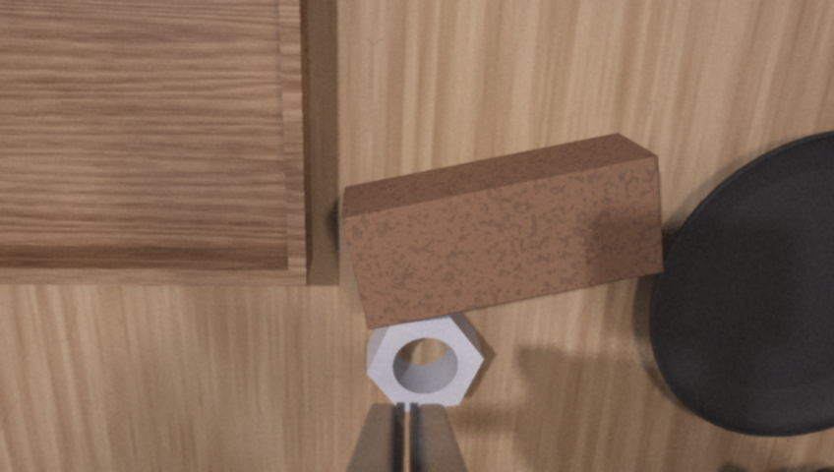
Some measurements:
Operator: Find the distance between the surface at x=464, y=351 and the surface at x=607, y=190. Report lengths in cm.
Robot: 8.0 centimetres
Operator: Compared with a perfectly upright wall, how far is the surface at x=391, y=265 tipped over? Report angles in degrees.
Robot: 90°
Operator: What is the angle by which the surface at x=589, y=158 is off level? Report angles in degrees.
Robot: 90°
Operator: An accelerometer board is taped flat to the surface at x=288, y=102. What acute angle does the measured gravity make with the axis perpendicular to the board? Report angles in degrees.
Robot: 0°
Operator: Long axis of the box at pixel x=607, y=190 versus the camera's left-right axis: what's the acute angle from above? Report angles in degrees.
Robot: 11°
